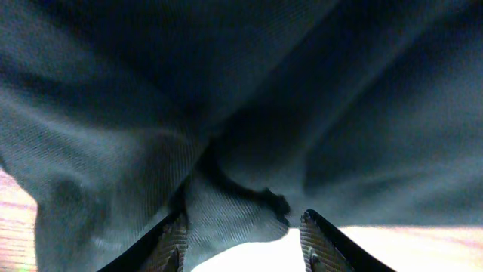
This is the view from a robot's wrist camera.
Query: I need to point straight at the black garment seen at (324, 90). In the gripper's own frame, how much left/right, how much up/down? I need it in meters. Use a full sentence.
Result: The alignment correction needed for the black garment seen at (324, 90) in the gripper frame is 0.029m right and 0.049m up.
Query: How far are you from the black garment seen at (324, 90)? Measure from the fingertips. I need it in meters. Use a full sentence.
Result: From the fingertips, the distance to the black garment seen at (324, 90) comes to 0.058m.
